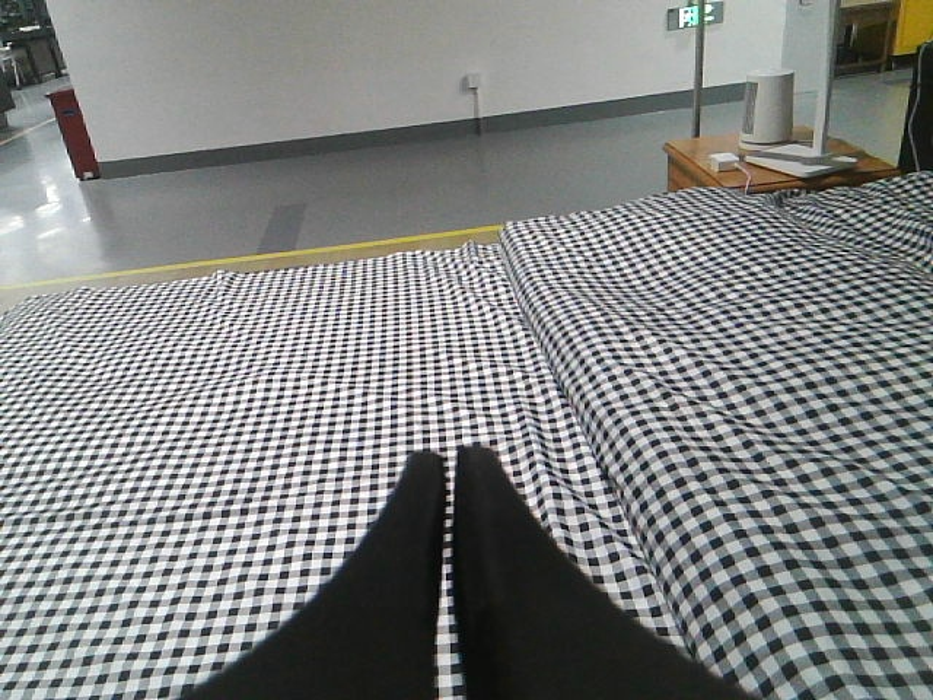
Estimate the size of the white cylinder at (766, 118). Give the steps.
True span ≈ 18.2 cm
Edge pixels: (766, 145), (768, 71)
Span in the image = √((768 - 766)² + (145 - 71)²) = 74 px
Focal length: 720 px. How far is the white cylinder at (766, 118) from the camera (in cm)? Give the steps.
Depth = focal length · true span / span in the image = 720 · 18.2 / 74 = 177.1 cm
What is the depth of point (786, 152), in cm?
178.6
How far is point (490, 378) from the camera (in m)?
1.018
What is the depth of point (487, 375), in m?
1.027
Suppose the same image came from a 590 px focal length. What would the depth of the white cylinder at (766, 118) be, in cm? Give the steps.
Depth = focal length · true span / span in the image = 590 · 18.2 / 74 = 145.1 cm
